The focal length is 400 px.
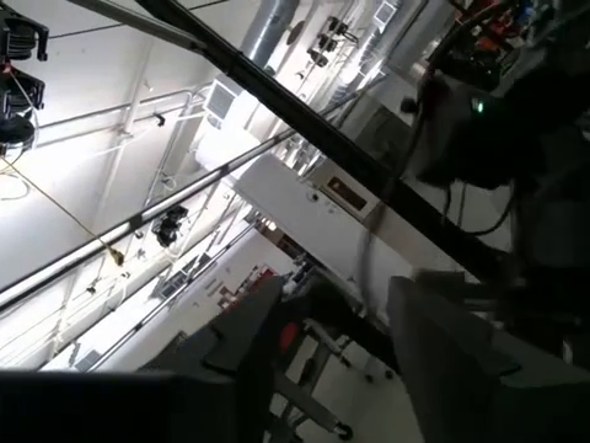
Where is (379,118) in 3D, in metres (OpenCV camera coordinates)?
(1.001, -1.219, 4.730)

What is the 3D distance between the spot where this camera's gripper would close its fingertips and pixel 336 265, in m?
3.987

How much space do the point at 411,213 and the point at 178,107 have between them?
11.744 feet

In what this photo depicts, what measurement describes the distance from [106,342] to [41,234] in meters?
2.128

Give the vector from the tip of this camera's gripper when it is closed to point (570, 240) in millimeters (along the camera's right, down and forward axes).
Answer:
(153, -8, 125)

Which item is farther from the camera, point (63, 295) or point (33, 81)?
point (63, 295)

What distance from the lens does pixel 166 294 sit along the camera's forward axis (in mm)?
5017

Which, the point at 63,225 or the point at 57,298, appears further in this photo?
the point at 57,298

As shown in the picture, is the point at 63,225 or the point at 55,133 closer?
the point at 55,133

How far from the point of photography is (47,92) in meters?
2.389

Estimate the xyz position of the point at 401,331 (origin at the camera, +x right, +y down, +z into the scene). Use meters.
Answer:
(0.025, 0.026, 0.093)

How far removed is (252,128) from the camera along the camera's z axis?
14.467 feet

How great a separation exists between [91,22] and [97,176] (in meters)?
1.348

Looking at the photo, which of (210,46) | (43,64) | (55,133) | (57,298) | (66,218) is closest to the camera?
(210,46)

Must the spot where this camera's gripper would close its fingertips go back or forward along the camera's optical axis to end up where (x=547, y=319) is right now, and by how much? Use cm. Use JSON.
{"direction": "forward", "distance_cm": 13.1}

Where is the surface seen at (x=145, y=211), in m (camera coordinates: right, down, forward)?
(-1.166, -0.082, 3.119)

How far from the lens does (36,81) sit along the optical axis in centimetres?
207.1

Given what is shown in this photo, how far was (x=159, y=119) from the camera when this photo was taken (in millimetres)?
3614

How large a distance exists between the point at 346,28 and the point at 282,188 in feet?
6.863

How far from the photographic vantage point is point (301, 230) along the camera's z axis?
420.2 cm

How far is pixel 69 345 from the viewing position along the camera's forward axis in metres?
4.733

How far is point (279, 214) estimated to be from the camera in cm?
430.0

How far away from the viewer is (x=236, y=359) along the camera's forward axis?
0.063 meters

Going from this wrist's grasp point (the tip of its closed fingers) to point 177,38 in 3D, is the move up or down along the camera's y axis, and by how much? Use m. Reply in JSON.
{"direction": "up", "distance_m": 0.306}

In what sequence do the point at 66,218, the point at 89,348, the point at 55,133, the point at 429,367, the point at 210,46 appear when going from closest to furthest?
the point at 429,367 < the point at 210,46 < the point at 55,133 < the point at 66,218 < the point at 89,348

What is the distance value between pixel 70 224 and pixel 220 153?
1635 mm

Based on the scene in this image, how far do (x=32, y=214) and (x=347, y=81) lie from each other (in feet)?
11.714
